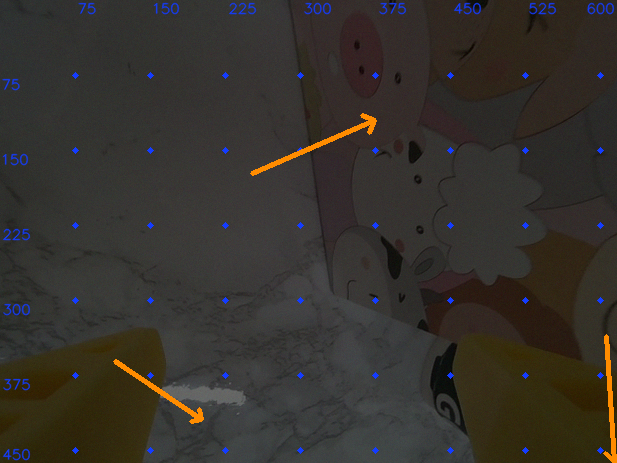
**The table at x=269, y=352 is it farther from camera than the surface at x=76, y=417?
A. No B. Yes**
B.

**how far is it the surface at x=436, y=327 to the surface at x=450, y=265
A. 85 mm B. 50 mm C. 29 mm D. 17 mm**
C.

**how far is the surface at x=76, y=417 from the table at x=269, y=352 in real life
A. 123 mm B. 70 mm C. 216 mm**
A.

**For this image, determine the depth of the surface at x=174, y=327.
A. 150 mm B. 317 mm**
A.

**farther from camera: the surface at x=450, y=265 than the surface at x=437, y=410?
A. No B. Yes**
A.

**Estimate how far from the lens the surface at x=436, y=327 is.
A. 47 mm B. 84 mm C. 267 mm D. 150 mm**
D.

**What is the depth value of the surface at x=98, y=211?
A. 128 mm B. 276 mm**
A.

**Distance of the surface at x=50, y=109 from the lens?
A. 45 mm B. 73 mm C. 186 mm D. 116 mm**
D.

